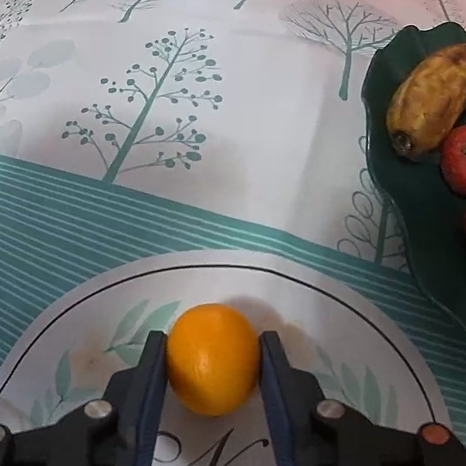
The small orange fruit at (212, 351) — depth? Use millimeters.
Answer: 102
Ignore everything else; how wide is the small orange fruit at (212, 351)? Use millimeters.
Answer: 29
